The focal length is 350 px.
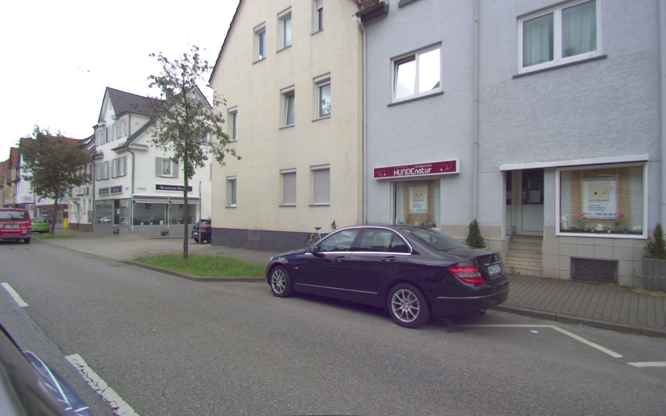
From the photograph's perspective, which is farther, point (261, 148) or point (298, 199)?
point (261, 148)

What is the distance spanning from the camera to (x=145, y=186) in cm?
2494

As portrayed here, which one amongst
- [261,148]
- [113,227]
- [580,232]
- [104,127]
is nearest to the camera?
[580,232]

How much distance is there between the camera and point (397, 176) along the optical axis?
33.7ft

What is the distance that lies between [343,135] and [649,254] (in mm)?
7860

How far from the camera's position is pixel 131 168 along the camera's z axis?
24155 mm

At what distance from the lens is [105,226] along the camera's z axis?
27.3m

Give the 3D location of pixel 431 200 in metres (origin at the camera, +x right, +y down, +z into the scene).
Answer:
(2.93, -0.17, 9.76)

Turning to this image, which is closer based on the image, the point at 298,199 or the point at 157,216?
the point at 298,199

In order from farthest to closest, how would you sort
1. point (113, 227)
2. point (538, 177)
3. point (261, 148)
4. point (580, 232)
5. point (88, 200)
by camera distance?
point (88, 200)
point (113, 227)
point (261, 148)
point (538, 177)
point (580, 232)

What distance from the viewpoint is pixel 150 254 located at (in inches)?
485

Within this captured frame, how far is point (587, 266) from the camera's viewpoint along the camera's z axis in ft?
23.8

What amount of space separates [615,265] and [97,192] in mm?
33446

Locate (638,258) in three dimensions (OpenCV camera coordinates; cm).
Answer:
(592, 96, 660)

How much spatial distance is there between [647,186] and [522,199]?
9.10 feet

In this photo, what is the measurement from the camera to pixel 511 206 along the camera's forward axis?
8858 millimetres

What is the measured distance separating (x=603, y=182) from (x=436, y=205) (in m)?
3.69

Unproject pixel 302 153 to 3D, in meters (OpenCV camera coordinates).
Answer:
(-0.88, -1.84, 12.33)

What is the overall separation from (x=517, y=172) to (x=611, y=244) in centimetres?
295

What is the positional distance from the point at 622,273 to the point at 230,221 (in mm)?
13262

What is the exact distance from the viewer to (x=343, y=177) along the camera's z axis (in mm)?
11083

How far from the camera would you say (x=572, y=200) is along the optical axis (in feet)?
24.9

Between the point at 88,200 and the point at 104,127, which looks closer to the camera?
the point at 104,127
